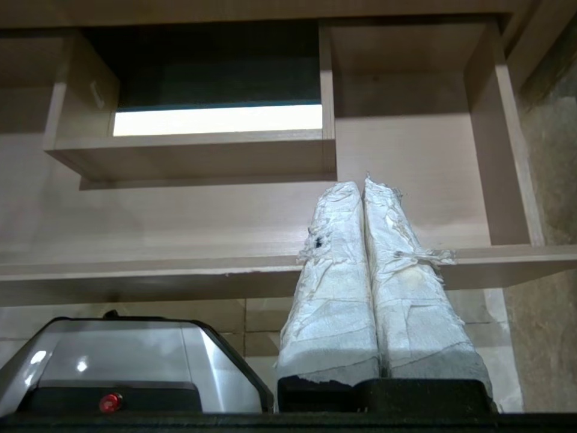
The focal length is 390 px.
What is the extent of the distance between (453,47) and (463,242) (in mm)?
335

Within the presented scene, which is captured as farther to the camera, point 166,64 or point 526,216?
point 166,64

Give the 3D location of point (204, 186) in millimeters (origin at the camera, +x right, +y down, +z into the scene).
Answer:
(-140, -50, 669)

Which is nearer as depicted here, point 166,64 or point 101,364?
point 101,364

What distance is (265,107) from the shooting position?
0.73 metres

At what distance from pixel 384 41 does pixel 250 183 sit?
1.068ft

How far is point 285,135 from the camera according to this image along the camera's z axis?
21.72 inches

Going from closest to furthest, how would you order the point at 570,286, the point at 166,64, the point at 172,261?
the point at 172,261
the point at 570,286
the point at 166,64

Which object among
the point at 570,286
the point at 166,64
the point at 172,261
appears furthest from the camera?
the point at 166,64

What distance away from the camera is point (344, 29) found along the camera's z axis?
1.985 feet

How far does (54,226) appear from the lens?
2.200 ft

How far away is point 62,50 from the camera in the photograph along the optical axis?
66.9 cm

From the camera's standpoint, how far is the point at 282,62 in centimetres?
76.1

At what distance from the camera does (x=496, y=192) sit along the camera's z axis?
0.57 metres

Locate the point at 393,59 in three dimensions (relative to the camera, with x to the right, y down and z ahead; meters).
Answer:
(0.186, -0.279, 0.669)

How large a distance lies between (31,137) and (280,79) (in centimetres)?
45.6

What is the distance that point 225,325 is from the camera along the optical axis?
0.84 meters

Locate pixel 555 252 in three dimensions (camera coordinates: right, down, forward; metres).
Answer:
(0.291, 0.040, 0.392)

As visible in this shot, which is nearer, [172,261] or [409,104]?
[172,261]

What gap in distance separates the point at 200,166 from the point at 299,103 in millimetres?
227

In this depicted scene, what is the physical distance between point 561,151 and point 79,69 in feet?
2.59

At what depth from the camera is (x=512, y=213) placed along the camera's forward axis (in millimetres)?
525

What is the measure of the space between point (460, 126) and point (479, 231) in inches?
7.76
